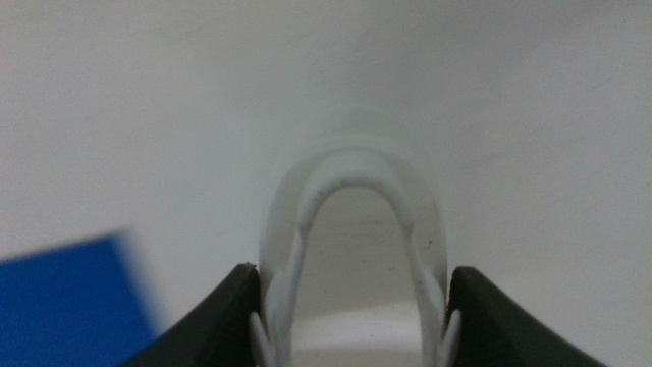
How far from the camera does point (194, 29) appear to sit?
17.2 centimetres

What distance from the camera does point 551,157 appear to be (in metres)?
0.18

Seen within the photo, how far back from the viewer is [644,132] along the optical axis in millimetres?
180

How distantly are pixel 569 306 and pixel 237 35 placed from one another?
0.17 meters

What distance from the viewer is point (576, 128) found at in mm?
179

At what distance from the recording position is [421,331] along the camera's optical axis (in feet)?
0.39

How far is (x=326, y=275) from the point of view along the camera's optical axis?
4.85 inches

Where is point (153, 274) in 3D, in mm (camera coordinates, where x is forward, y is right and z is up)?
(179, -64, -34)

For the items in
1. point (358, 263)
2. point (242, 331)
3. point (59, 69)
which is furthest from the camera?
point (59, 69)

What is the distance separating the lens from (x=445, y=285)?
0.18 m

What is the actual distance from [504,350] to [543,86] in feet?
0.42

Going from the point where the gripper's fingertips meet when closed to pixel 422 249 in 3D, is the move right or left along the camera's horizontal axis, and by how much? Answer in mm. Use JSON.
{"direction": "right", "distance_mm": 33}

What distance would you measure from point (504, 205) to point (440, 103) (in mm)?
47

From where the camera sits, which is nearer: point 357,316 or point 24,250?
point 357,316

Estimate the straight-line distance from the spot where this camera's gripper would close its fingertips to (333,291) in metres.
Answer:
0.006

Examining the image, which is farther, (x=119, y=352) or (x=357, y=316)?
(x=119, y=352)

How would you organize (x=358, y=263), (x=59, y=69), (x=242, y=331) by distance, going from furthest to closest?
(x=59, y=69) → (x=358, y=263) → (x=242, y=331)

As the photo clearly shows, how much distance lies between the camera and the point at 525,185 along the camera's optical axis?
0.589ft

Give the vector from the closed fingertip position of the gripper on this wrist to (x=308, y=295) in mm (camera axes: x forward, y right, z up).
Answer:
(2, -10, 3)

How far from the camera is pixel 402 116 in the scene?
0.18 meters

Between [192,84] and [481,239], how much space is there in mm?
126

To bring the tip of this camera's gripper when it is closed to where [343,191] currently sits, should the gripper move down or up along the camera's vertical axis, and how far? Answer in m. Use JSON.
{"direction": "up", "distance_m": 0.031}

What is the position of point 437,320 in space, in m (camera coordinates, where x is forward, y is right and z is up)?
(0.122, 0.031, -0.036)

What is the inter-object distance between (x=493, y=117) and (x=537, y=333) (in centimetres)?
11.1

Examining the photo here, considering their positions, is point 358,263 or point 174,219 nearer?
point 358,263

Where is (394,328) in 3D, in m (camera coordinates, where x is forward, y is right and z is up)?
(0.117, 0.019, -0.036)
